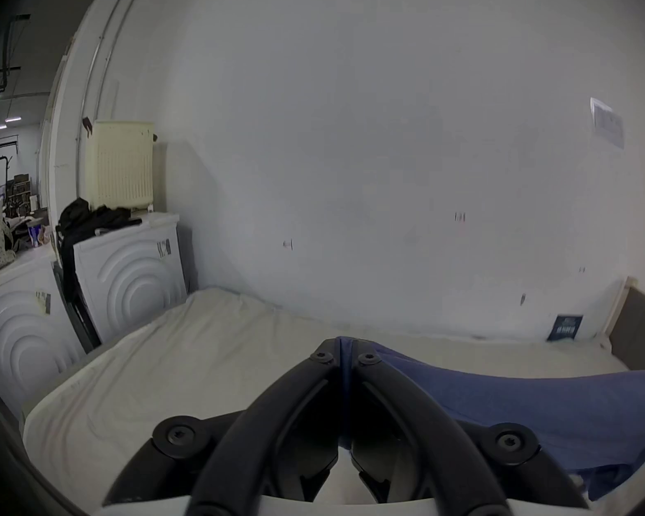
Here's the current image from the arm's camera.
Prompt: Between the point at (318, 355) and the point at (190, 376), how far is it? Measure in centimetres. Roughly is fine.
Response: 69 cm

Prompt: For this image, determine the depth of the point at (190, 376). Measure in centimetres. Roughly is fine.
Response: 57 cm

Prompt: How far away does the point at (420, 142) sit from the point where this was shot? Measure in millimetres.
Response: 674 mm

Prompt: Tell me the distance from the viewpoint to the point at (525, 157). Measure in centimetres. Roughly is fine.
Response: 54 cm

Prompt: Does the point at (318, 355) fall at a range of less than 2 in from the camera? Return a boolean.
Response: False

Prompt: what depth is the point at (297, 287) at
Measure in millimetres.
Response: 1029 mm

